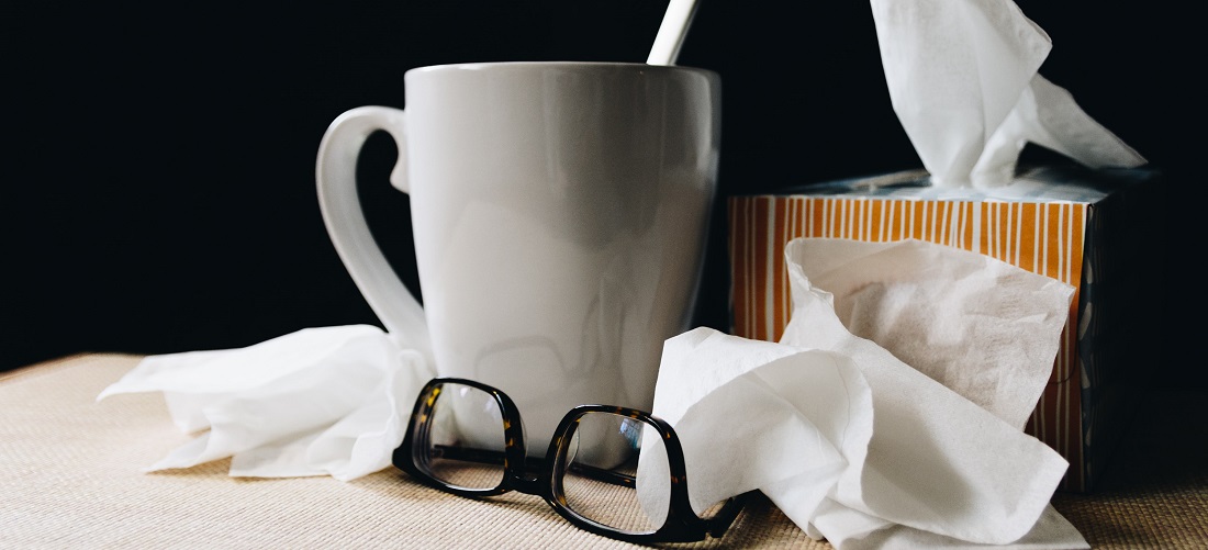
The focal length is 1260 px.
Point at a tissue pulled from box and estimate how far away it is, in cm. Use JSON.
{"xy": [288, 403], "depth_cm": 41.0}
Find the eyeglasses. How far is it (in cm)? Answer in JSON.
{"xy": [569, 468], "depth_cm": 35.6}
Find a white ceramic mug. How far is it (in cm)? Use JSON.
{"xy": [538, 225], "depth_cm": 36.5}
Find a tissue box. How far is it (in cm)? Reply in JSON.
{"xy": [1016, 235], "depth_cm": 34.6}
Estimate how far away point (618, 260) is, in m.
0.369
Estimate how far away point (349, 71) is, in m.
0.520
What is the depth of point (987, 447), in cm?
31.9
